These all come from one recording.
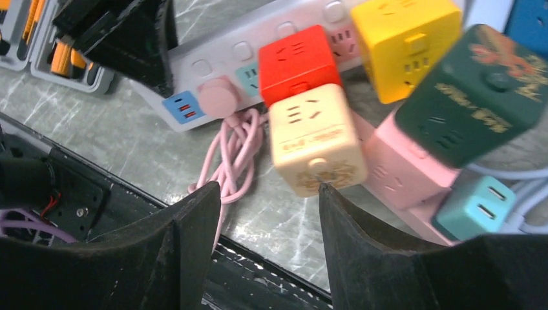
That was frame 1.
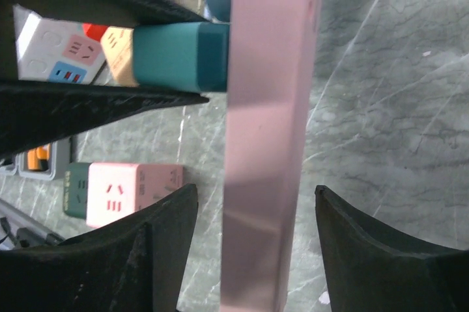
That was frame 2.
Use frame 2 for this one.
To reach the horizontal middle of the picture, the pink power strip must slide right.
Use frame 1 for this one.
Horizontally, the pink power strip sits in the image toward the right.
